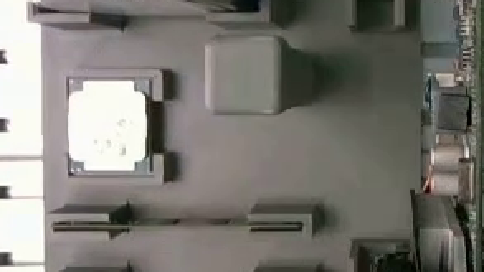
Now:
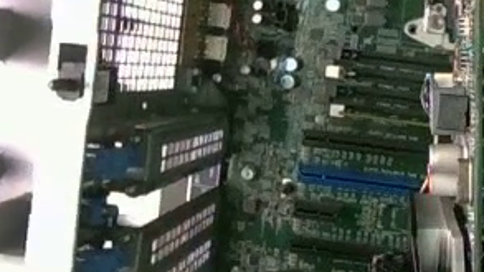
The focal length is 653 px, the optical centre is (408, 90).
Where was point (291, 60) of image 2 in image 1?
out of view
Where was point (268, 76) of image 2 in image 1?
out of view
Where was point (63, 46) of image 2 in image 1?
out of view
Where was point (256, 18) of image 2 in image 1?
out of view
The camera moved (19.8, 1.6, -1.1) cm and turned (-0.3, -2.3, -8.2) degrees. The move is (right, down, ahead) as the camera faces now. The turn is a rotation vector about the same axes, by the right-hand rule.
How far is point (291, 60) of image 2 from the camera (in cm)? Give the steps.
Same point in image 1: out of view, so can't triangulate
Depth by eye ~ 35.5 cm
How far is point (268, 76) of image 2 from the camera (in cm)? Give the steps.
Same point in image 1: out of view, so can't triangulate
Depth by eye ~ 36.4 cm
